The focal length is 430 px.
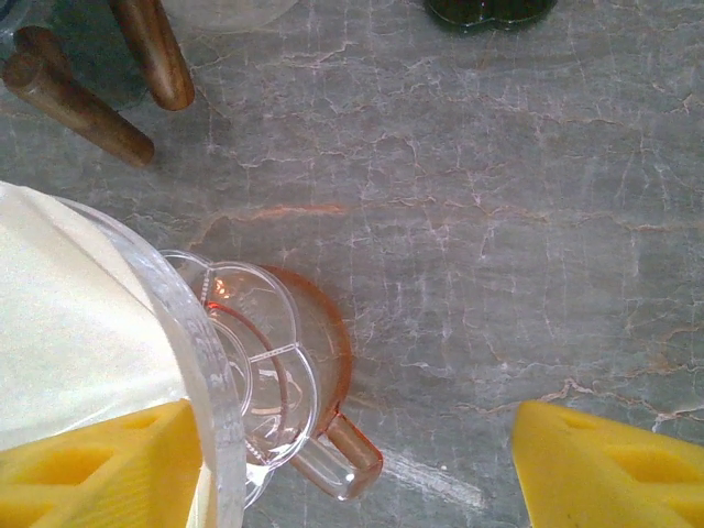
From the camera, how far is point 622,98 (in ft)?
0.751

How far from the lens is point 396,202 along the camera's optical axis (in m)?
0.241

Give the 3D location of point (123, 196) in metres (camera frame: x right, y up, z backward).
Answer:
(-0.143, 0.039, -0.262)

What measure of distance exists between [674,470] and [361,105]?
22.2 centimetres

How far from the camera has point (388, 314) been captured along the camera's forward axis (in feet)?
0.786

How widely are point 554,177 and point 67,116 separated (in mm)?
239

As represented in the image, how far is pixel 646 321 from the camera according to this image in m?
0.223

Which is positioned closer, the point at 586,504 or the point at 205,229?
the point at 586,504

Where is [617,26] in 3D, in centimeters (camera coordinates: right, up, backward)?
(14.1, 12.6, -23.0)

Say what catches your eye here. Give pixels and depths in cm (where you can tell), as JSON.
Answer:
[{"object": "orange mug", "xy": [320, 331]}, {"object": "counter", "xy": [495, 165], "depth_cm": 23.6}]

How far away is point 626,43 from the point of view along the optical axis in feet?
0.753

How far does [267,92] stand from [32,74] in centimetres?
11.7

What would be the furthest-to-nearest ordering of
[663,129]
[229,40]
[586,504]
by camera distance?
[229,40] > [663,129] > [586,504]

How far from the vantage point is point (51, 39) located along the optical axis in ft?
0.604

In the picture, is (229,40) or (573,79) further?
(229,40)

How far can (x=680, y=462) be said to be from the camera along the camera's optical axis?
0.066m

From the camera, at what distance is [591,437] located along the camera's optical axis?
0.072m

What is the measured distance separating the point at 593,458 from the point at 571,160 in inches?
7.93
